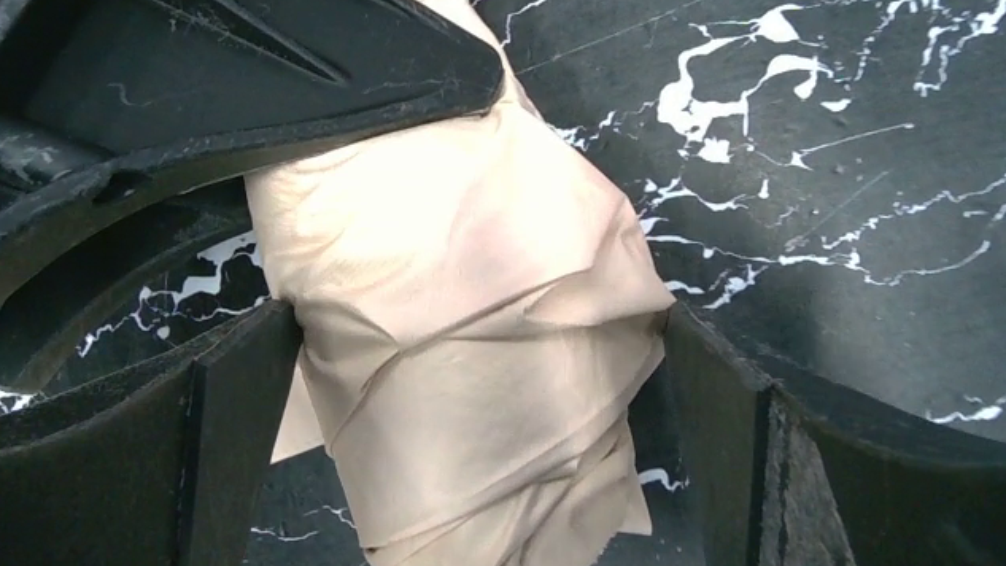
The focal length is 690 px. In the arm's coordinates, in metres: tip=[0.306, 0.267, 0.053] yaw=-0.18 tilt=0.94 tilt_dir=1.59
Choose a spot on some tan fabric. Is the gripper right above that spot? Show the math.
Tan fabric: at (455, 251)
Spot straight below the gripper: (478, 315)
Error right in the image: about 0.001 m
Error up in the image: about 0.013 m
Image right, in the arm's axes = (cos(yaw), sin(yaw)) = (cos(-0.18), sin(-0.18)) = (0.984, -0.179)
Image up, in the arm's axes = (-sin(yaw), cos(yaw)) = (0.179, 0.984)
Move = error right * image right + error up * image up = 0.001 * (0.984, -0.179) + 0.013 * (0.179, 0.984) = (0.003, 0.013) m
Goal = tip + move = (0.306, 0.267) + (0.003, 0.013) = (0.309, 0.280) m
Distance to move = sqrt(0.003^2 + 0.013^2) = 0.013 m
Lined up (within 0.02 m)? 0.013 < 0.02, so yes
